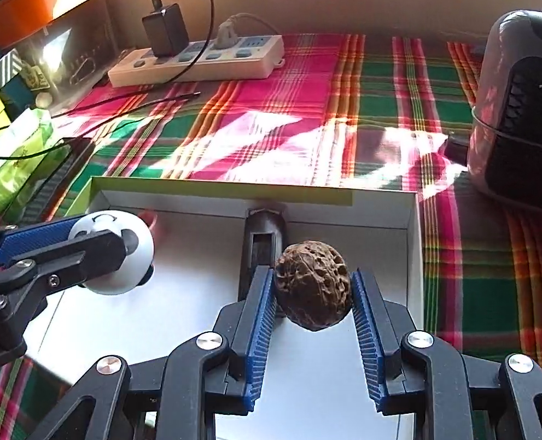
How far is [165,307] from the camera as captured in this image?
0.200 metres

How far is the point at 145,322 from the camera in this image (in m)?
0.195

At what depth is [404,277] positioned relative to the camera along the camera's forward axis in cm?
18.0

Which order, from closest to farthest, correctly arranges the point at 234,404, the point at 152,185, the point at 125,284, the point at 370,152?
the point at 234,404
the point at 125,284
the point at 152,185
the point at 370,152

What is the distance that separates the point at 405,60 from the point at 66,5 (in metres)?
0.498

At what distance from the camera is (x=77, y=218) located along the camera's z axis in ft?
0.506

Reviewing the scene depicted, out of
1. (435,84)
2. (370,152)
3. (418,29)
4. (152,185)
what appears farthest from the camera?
(418,29)

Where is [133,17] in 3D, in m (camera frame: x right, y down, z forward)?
(-0.264, -0.359, 0.497)

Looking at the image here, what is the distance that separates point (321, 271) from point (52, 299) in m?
0.213

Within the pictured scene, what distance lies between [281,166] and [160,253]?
0.112m

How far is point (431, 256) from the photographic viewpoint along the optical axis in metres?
0.187

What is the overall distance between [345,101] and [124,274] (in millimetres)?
252

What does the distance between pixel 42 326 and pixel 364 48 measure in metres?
0.446

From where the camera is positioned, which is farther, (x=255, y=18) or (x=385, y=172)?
(x=255, y=18)

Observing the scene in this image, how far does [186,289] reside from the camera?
8.06 inches

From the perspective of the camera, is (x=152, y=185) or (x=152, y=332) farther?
(x=152, y=185)

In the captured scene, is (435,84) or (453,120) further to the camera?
(435,84)

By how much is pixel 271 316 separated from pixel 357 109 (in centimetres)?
24.1

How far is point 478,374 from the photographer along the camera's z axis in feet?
0.210

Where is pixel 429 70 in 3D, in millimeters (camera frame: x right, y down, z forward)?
(175, -166, 319)

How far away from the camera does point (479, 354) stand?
14.4 cm

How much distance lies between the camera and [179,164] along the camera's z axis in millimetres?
282

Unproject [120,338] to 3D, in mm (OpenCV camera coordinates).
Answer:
(-97, 76, 191)
